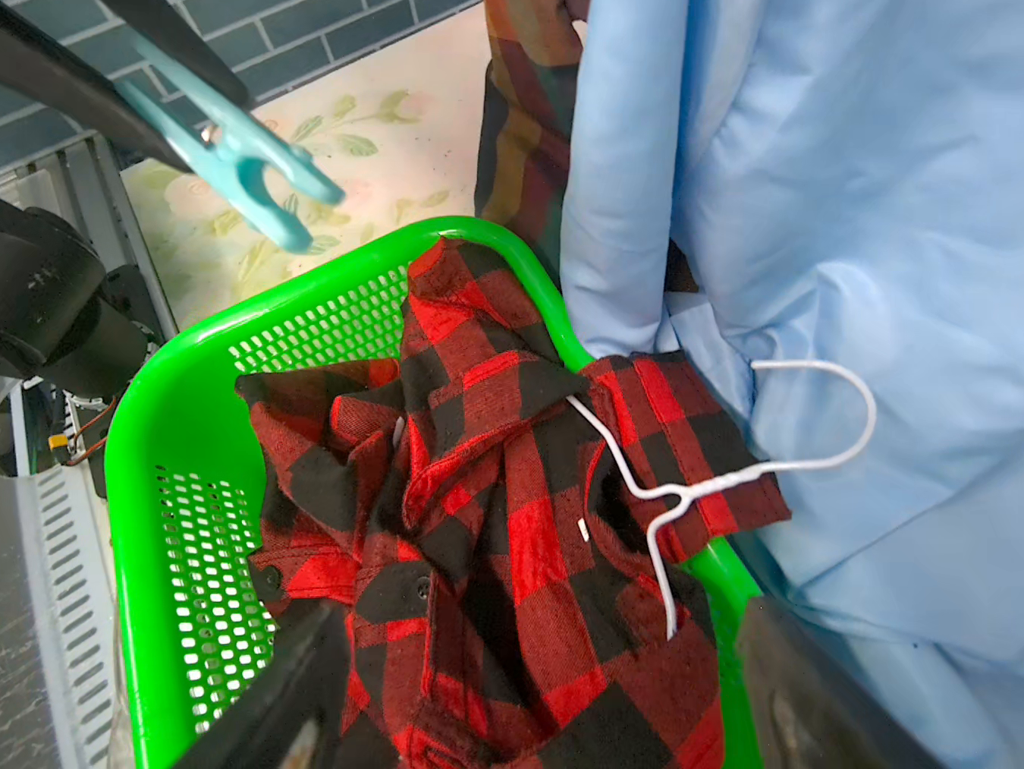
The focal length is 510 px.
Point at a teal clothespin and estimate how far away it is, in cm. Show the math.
Position in the image: (230, 163)
Edge pixels: (199, 175), (244, 111)
Size in pixels = sqrt((244 - 199)^2 + (175 - 111)^2) = 78 px
True size: about 1.7 cm
Depth = focal length * true size / size in pixels = 510 * 1.7 / 78 = 11.1 cm
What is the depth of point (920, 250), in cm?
23.7
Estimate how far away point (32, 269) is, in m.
0.30
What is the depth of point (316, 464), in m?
0.25
